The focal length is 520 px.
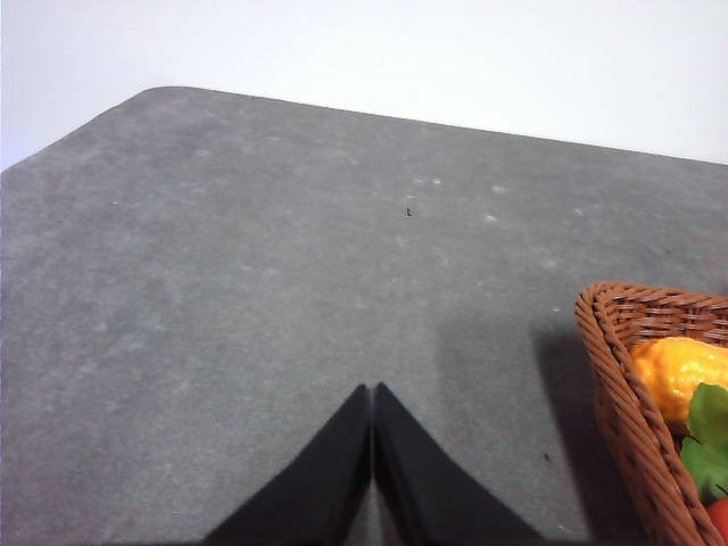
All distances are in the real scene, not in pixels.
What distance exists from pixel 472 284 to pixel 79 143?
0.402 m

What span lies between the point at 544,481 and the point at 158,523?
17.5 centimetres

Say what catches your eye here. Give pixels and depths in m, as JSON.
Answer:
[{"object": "wicker basket", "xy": [619, 375], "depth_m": 0.224}]

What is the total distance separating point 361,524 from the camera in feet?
0.727

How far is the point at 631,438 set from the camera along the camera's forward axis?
7.93 inches

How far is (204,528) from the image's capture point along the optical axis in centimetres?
21.1

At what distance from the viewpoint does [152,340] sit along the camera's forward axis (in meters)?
0.297

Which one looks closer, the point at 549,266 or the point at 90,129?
the point at 549,266

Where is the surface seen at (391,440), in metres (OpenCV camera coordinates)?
(0.002, 0.031, 0.096)

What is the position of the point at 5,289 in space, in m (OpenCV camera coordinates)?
(-0.227, 0.010, 0.315)

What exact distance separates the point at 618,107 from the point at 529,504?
2.020 feet

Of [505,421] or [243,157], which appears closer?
[505,421]

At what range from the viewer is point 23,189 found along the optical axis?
418 mm

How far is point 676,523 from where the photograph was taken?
16.8 cm

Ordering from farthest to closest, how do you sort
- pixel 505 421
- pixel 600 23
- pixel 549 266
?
pixel 600 23
pixel 549 266
pixel 505 421

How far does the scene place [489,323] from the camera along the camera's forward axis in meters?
0.352

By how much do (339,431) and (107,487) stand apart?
6.75 inches

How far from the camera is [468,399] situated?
0.291 meters
